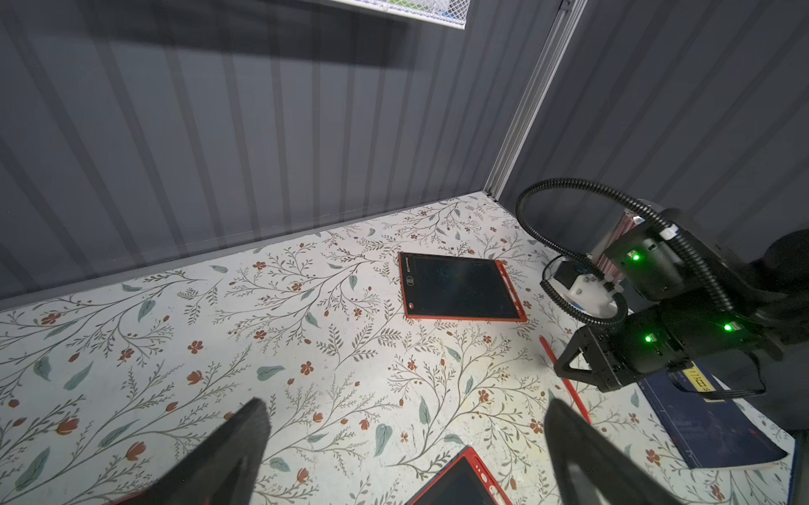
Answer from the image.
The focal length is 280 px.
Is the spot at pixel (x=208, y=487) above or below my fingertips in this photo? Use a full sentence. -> The spot at pixel (x=208, y=487) appears below the fingertips in the photo.
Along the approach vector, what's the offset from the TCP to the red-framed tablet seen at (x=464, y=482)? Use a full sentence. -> The approach depth from the fingertips to the red-framed tablet seen at (x=464, y=482) is about 11.0cm.
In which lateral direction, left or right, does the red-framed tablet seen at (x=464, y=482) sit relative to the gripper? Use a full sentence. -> From the hand's current position, the red-framed tablet seen at (x=464, y=482) is to the right.
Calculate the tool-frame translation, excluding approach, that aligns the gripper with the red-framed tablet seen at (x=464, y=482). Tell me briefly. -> Shift 6.7cm to the right and 27.0cm down.
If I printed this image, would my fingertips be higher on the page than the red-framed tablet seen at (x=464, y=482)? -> Yes.
